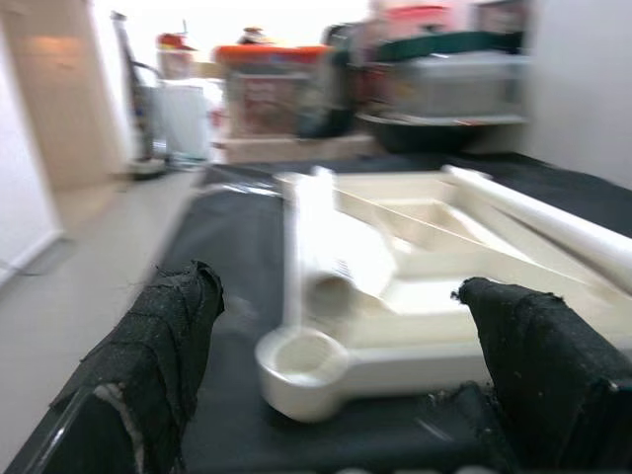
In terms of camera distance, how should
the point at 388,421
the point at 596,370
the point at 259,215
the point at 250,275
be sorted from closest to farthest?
the point at 596,370, the point at 388,421, the point at 250,275, the point at 259,215

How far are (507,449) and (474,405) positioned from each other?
1.2 centimetres

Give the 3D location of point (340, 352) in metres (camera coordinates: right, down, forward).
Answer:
(0.016, 0.084, 0.302)

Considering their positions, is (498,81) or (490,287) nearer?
(490,287)

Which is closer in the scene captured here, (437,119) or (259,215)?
(259,215)

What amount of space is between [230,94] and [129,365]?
1361mm

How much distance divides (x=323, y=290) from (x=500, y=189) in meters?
0.397

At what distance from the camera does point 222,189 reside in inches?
31.75

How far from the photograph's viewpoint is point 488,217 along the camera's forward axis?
599 mm

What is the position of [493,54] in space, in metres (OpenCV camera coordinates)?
(0.415, -0.439, 0.953)

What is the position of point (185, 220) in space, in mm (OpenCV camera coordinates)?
(-218, -30, 659)

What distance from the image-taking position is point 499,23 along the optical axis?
1064 millimetres

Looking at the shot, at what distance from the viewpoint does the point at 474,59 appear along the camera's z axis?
3.069ft

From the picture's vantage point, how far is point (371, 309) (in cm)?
35.4

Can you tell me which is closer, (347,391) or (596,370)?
(596,370)

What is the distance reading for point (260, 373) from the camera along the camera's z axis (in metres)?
0.331

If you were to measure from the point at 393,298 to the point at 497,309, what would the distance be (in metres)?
0.342

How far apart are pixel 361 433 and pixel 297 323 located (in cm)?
10.0

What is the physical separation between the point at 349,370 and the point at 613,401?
241 mm

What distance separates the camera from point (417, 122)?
98.8cm

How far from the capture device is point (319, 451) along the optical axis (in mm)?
267

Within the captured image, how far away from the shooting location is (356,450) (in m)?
0.266

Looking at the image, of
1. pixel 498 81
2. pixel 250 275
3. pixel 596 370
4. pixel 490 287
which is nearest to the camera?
pixel 596 370
